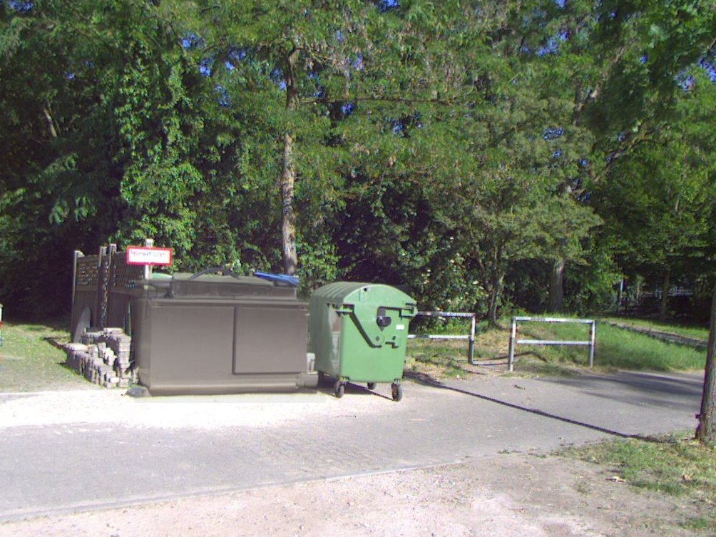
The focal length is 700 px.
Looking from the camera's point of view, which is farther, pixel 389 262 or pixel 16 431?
pixel 389 262

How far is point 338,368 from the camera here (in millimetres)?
8987

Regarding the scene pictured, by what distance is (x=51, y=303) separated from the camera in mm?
20944

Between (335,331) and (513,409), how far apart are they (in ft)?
7.86

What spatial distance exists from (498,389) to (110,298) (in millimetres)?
5812

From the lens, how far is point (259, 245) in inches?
595

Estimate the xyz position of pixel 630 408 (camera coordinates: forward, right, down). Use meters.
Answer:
(9.86, 3.58, 1.81)

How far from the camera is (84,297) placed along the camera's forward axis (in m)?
11.4

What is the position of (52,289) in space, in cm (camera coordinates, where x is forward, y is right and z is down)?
(2088, -953, 59)

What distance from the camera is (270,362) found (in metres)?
9.57

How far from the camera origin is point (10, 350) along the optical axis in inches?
436

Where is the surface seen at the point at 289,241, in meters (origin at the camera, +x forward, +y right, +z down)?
(14.42, -1.43, -0.53)

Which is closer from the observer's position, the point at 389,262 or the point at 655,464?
the point at 655,464

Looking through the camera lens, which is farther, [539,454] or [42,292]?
[42,292]

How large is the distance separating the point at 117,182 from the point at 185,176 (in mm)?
1348

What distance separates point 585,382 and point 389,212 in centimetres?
1334

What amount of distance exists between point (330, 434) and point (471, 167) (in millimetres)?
8531

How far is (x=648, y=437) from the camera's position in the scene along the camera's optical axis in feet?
26.0

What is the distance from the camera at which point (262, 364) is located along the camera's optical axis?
9.37m

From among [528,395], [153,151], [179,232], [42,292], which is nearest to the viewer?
[528,395]

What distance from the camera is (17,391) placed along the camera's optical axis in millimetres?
7292

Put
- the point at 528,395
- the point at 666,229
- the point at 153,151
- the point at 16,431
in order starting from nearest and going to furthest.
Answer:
1. the point at 16,431
2. the point at 528,395
3. the point at 153,151
4. the point at 666,229

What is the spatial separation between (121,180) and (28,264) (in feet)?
28.3
